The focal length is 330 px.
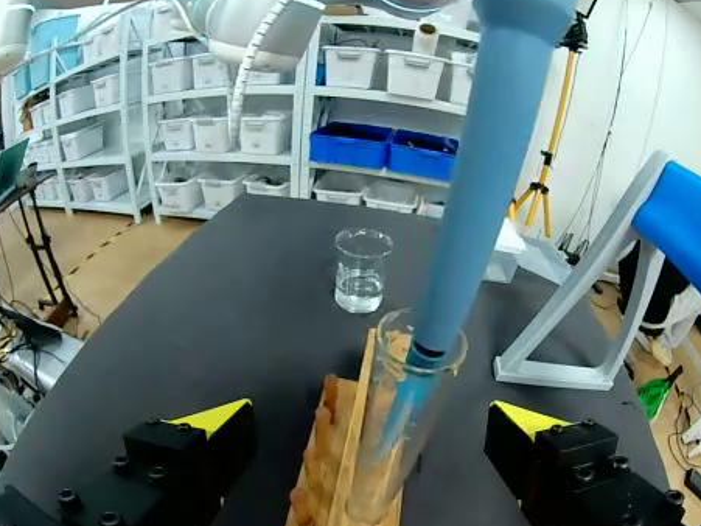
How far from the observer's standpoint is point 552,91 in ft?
5.46

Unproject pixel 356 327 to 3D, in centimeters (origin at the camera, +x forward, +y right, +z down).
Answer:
(36.8, 0.7, 7.3)

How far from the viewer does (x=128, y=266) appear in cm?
172.8

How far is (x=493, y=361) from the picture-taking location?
329 mm

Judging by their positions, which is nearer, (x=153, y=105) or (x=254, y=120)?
(x=254, y=120)

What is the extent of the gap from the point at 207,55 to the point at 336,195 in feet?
4.03

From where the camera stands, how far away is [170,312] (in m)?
0.36

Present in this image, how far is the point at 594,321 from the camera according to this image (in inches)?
15.71

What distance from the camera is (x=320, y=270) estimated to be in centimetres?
46.2

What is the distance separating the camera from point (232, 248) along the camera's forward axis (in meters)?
0.50

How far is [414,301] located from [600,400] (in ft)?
0.90

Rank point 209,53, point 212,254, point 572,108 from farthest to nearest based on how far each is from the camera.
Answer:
point 572,108 → point 209,53 → point 212,254

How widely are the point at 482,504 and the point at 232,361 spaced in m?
0.27

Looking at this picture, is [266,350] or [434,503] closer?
[434,503]

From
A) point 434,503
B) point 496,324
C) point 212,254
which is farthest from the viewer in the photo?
point 212,254

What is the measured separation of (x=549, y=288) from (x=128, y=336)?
1.996 ft

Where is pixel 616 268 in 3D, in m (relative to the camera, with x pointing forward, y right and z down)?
(2.104, 2.231, -0.007)

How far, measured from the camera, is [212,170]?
7.186 ft

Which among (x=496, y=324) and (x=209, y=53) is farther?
(x=209, y=53)

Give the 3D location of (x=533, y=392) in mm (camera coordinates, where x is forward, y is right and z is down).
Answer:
(290, 195, 136)

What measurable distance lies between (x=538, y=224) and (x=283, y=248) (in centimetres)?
222.9

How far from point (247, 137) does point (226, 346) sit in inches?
68.03

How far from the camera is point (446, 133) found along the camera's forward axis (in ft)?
6.80
